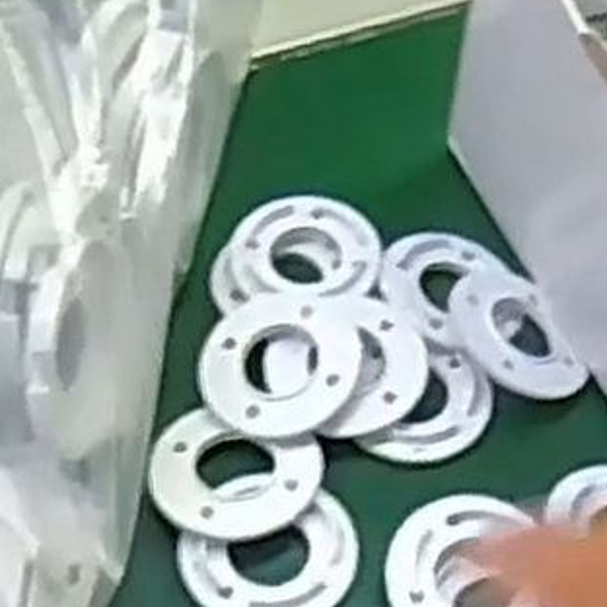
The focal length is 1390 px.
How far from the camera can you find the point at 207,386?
38.2cm

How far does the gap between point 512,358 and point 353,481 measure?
2.21 inches

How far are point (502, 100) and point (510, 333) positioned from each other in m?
0.071

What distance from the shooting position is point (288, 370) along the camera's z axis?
0.386 meters

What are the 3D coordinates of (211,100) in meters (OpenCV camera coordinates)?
(-0.027, -0.060, 0.410)

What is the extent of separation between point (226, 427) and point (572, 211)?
4.79 inches

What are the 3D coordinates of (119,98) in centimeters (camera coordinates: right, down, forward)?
(-4.9, -5.4, 37.0)

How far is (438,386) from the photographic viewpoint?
392 millimetres

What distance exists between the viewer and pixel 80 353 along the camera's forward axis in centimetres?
35.4

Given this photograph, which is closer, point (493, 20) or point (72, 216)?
point (72, 216)

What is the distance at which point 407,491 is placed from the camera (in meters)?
0.373

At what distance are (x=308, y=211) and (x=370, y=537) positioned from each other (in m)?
0.105

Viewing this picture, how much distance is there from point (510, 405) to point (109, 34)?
0.150 meters

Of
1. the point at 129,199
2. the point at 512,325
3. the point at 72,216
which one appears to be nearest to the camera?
the point at 72,216

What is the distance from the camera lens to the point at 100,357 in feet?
1.168

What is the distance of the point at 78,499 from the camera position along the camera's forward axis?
34.4 cm

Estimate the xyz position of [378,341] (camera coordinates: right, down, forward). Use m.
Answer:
(0.021, 0.011, 0.392)

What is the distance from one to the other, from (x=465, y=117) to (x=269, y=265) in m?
0.078

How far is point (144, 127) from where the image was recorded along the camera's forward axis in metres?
0.368

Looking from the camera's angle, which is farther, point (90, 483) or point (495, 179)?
point (495, 179)

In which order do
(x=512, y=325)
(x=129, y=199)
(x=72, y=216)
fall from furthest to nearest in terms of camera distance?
(x=512, y=325) > (x=129, y=199) > (x=72, y=216)

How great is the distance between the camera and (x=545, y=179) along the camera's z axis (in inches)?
16.22

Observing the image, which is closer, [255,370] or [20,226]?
[20,226]
